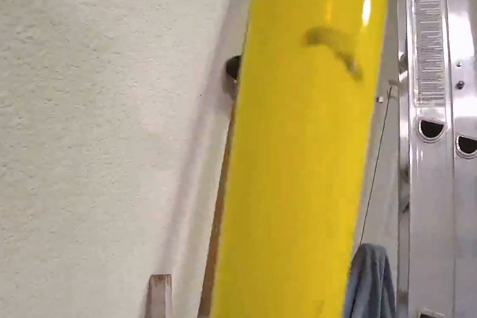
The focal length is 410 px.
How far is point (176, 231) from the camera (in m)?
0.49
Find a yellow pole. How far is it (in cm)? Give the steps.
Position in the image: (310, 64)
Edge pixels: (234, 122), (366, 141)
Size in the image = sqrt((366 - 234)^2 + (141 - 122)^2) = 133 px
Actual size: about 2.8 cm
Distance from the camera = focal length * actual size / size in the image = 410 * 2.8 / 133 = 8.6 cm
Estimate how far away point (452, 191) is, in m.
0.65
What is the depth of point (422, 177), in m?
0.66
